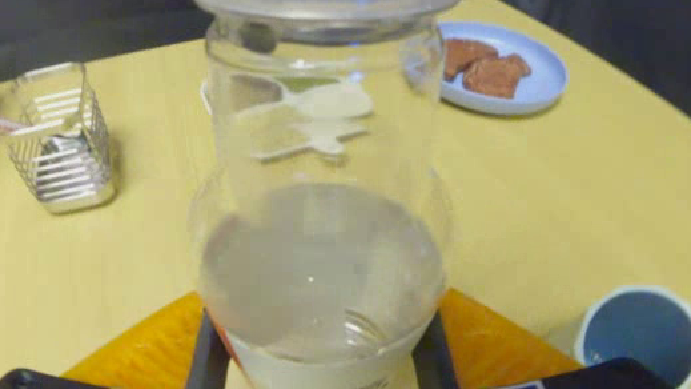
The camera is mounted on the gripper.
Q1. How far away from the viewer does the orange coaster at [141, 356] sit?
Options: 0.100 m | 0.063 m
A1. 0.100 m

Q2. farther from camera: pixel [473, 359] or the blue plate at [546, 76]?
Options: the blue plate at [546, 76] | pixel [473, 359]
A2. the blue plate at [546, 76]

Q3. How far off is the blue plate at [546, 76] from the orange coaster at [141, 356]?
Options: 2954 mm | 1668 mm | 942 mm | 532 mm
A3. 532 mm

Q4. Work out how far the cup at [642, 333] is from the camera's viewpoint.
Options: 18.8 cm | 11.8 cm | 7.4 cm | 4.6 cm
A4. 18.8 cm

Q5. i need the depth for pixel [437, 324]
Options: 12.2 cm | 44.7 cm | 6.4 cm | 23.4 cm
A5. 12.2 cm

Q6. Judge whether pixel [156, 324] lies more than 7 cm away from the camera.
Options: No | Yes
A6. Yes

